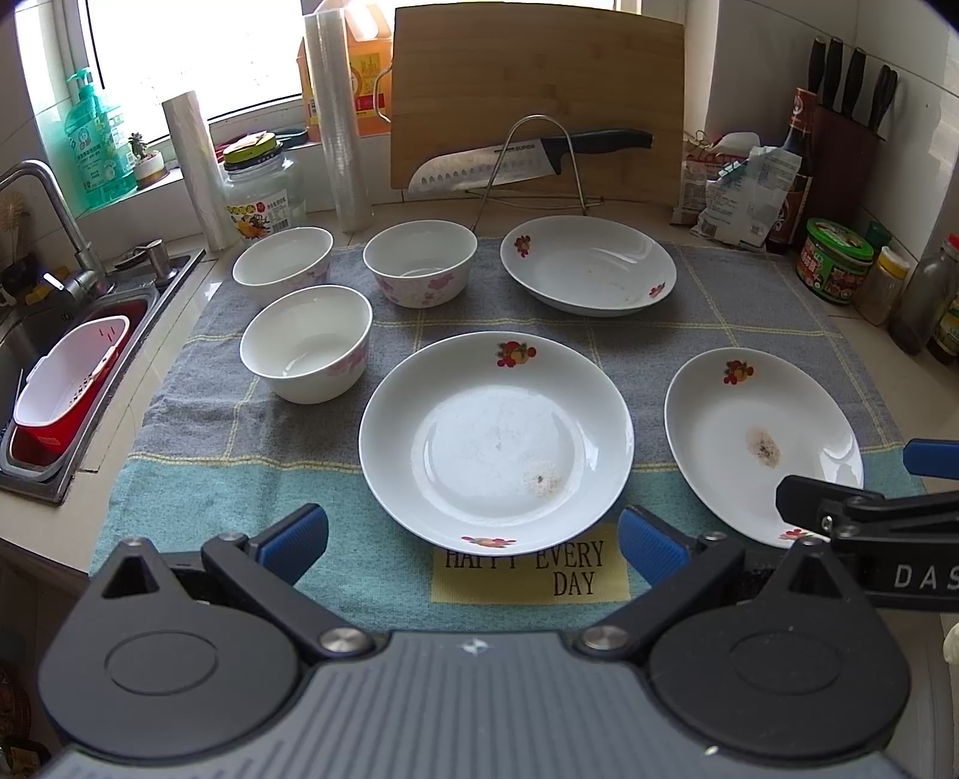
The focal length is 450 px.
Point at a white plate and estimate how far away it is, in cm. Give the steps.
Pixel: (491, 450)
Endpoints: (359, 444), (633, 444)
Size in the image = 633 - 359 = 274 px
Physical size ≈ 17.9 cm
Distance from the camera = focal length * physical size / size in the image = 450 * 17.9 / 274 = 29.4 cm
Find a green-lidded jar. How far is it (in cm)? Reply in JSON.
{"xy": [834, 263], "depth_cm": 39.4}
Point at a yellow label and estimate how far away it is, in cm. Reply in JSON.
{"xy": [584, 569], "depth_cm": 25.5}
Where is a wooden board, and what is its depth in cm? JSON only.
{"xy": [471, 66], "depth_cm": 41.2}
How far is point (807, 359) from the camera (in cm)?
36.1
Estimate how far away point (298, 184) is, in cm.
50.3
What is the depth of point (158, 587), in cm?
6.6
